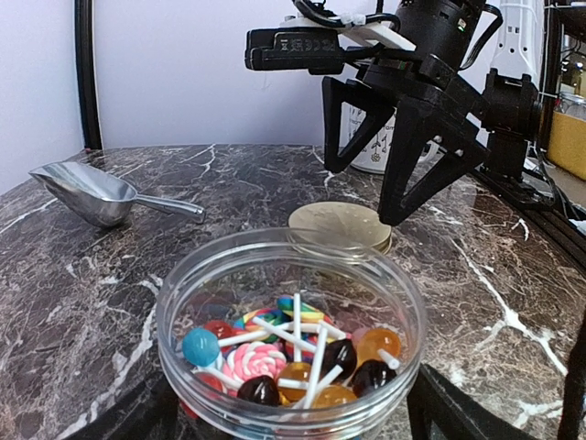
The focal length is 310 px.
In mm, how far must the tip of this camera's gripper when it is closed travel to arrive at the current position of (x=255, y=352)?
19

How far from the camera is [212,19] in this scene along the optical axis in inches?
19.73

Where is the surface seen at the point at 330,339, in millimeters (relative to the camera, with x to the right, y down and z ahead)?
(16, 43, 108)

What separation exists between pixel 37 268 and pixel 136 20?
553mm

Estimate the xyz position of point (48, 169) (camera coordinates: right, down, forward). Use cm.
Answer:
(-21.7, -4.8, 22.9)

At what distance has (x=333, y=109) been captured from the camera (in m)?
0.236

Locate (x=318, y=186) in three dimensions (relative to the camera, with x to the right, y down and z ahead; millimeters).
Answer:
(36, -39, 352)

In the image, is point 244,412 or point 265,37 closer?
point 244,412

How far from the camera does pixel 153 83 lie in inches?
22.21

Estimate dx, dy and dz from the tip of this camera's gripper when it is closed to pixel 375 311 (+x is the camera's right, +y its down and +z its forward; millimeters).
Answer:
(50, -2, 81)

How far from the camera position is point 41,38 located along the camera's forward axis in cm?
39.4

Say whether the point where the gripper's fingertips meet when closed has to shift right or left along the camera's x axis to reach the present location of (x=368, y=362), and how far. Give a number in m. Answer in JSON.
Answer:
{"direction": "right", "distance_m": 0.025}

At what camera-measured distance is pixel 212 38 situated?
51.9 centimetres

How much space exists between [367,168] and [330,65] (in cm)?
24.8

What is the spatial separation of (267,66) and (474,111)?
125 mm

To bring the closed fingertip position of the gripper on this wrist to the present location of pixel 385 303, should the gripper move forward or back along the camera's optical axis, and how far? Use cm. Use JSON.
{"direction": "forward", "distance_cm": 8.3}

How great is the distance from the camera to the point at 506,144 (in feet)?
1.131

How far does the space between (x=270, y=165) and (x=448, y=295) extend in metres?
0.298

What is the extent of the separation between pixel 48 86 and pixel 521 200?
31.03 inches

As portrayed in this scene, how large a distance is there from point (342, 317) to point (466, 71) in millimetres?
563

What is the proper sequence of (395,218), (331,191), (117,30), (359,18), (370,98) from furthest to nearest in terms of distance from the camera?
(117,30)
(331,191)
(370,98)
(395,218)
(359,18)

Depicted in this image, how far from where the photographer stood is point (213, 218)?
278 millimetres

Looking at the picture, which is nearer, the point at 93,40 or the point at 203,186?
the point at 203,186

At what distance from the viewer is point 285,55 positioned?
0.149m

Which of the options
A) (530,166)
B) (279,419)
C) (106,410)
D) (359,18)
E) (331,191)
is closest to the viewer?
(279,419)

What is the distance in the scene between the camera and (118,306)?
17.0 cm

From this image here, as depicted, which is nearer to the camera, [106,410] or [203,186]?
[106,410]
